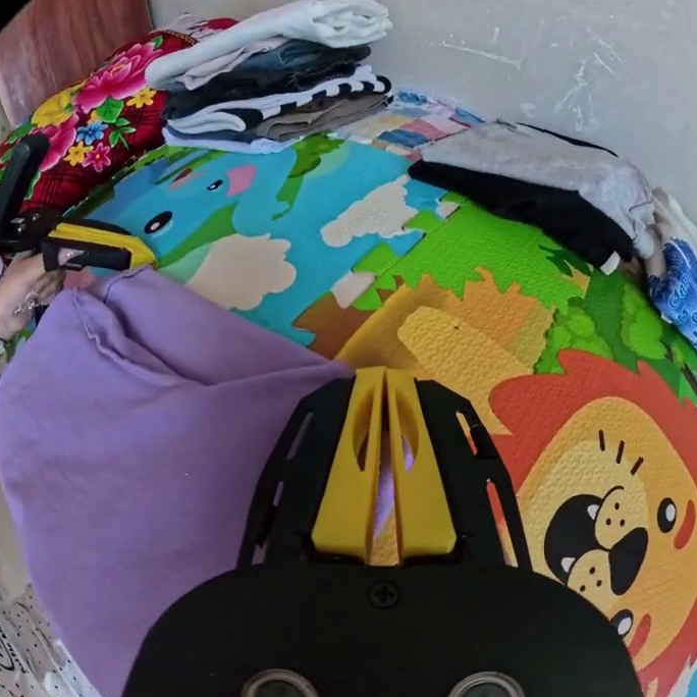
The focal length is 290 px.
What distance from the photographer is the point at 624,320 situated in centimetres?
20.6

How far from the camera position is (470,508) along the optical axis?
2.32 inches

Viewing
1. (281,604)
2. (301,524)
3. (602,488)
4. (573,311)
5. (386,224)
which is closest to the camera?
(281,604)

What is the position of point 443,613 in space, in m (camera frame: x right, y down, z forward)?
(0.016, 0.047, 0.035)

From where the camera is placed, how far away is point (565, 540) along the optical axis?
126mm

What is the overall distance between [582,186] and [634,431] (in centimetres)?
24.8

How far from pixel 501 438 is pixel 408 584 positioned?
0.518 feet

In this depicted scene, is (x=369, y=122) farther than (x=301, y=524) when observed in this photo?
Yes

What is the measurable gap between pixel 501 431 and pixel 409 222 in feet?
0.73

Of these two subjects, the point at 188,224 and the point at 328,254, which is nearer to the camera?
the point at 328,254

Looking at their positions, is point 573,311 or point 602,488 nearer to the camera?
point 602,488

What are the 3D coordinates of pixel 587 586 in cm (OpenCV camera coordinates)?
(15.7, 16.0, 10.4)

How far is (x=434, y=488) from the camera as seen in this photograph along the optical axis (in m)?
0.07

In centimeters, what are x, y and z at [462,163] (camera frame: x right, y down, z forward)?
(12.3, -21.6, 27.7)

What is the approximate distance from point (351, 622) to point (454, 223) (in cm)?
32.4

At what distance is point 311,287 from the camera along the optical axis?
0.822ft

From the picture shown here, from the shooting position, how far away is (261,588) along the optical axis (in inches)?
1.68

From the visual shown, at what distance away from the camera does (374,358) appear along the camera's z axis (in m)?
0.21

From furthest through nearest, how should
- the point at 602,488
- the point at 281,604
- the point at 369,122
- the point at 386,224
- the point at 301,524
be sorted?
the point at 369,122 → the point at 386,224 → the point at 602,488 → the point at 301,524 → the point at 281,604

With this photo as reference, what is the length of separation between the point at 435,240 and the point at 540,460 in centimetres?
21.8

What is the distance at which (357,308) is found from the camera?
0.769ft

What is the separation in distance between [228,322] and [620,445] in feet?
1.06

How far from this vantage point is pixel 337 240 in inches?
10.91
